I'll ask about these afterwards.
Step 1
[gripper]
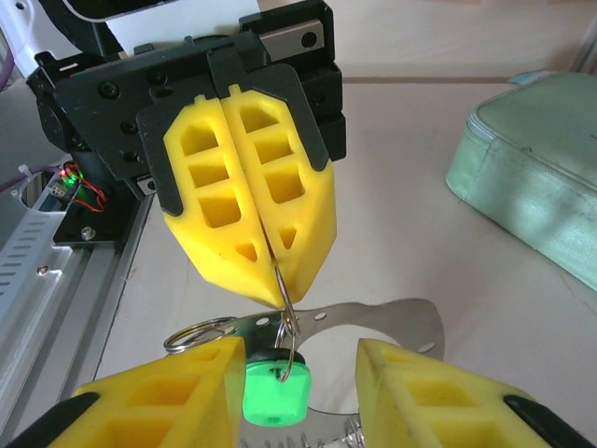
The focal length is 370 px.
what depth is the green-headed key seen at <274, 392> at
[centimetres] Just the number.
10.3

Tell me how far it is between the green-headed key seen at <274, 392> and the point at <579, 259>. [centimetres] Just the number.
35.0

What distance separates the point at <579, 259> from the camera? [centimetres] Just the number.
33.1

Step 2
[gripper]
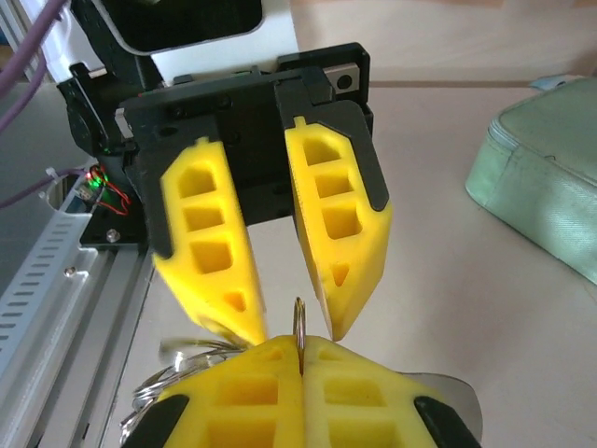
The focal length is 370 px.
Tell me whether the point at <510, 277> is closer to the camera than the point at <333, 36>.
yes

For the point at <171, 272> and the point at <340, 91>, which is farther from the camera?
point at <340, 91>

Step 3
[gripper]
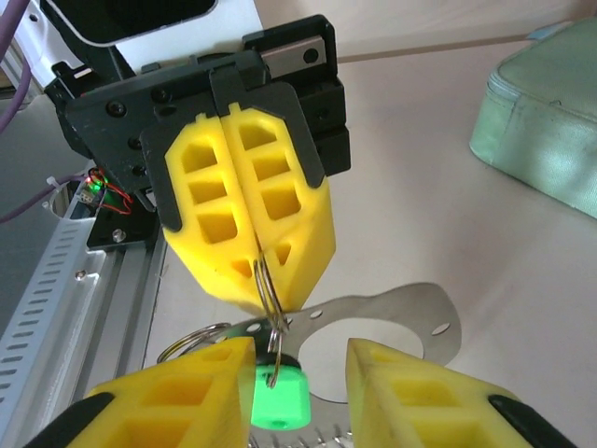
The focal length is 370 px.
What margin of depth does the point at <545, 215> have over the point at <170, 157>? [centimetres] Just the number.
23.5

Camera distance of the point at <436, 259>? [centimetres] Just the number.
32.6

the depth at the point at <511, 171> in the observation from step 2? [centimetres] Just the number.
36.7

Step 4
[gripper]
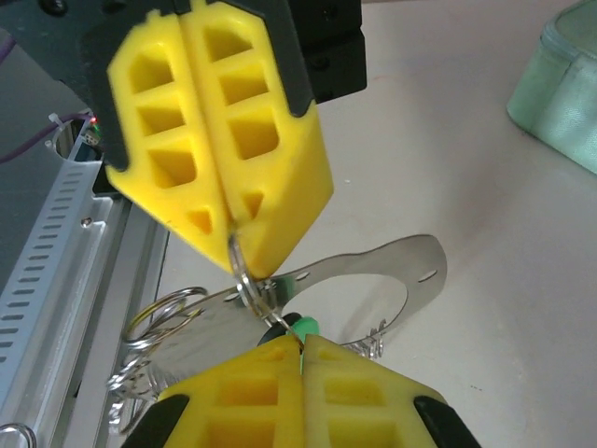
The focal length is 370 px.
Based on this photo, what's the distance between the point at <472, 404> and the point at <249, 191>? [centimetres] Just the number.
23.2

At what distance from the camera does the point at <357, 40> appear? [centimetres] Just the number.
12.8

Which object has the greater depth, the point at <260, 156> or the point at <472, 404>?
point at <472, 404>

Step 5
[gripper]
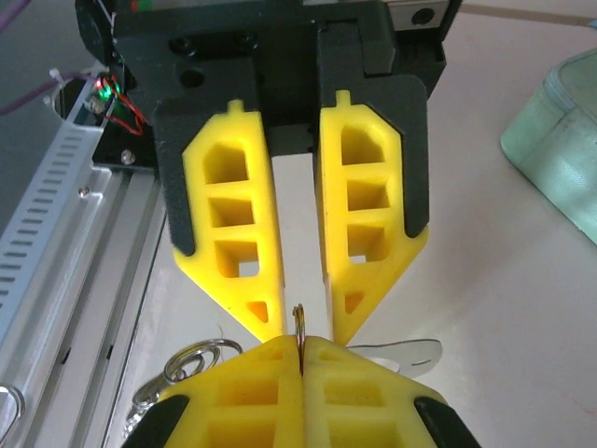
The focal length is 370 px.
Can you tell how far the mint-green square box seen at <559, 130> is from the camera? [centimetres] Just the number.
33.9

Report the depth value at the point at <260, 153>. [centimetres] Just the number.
9.3

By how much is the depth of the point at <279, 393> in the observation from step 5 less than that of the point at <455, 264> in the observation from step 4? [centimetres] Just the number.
22.7

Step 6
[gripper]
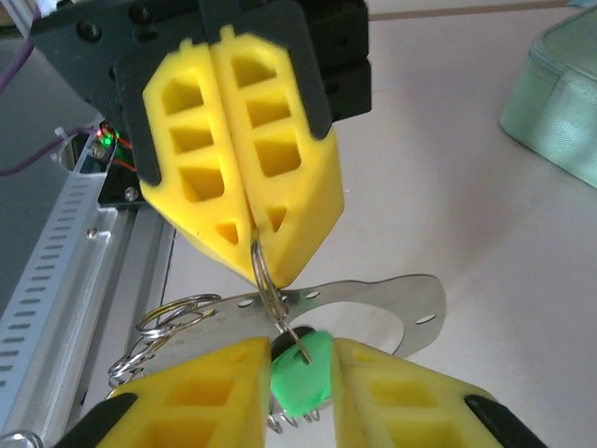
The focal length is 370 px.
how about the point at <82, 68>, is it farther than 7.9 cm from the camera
yes

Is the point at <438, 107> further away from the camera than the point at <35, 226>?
yes

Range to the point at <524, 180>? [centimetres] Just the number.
35.4

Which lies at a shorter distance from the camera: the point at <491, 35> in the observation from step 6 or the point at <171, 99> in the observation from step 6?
point at <171, 99> in the observation from step 6

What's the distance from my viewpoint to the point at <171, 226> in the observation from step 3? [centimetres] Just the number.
10.6

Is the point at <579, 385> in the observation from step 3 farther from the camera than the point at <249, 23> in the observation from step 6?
yes

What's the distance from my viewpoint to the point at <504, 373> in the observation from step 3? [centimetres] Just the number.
25.6

